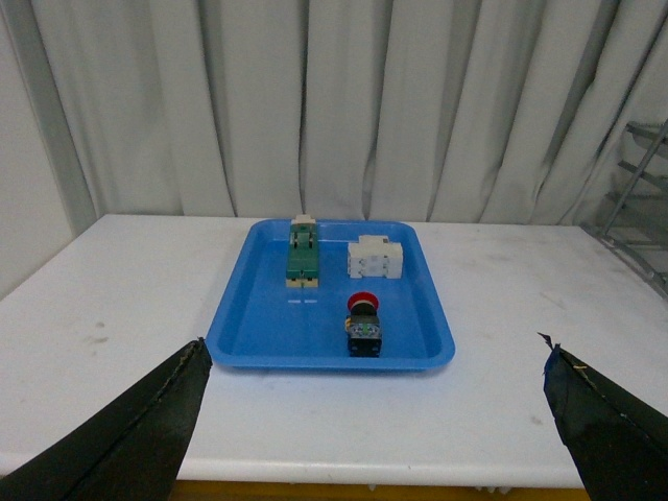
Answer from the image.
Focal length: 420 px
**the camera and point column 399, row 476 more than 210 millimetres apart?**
yes

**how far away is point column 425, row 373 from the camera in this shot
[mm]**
444 millimetres

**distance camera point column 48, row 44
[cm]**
59 centimetres

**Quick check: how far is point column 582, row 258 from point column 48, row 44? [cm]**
86 centimetres

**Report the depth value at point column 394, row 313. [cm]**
53 centimetres

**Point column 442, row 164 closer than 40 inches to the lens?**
yes

